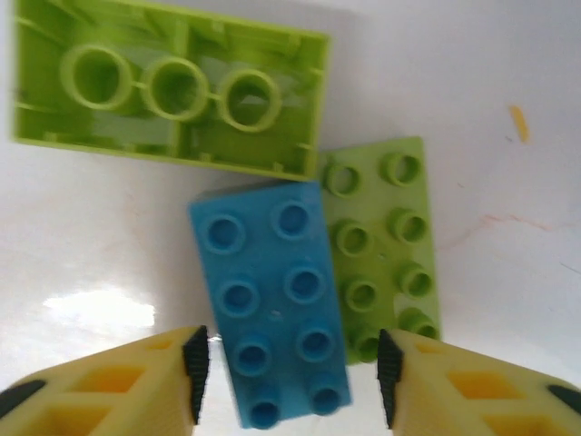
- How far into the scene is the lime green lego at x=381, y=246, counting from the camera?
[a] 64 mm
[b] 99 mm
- [b]
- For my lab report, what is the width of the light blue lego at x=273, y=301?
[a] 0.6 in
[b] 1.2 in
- [b]
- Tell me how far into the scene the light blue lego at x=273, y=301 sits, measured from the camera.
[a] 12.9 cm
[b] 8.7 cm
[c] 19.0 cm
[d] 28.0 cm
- [b]
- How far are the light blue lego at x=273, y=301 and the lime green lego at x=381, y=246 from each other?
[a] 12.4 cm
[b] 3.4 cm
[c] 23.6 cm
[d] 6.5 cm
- [b]
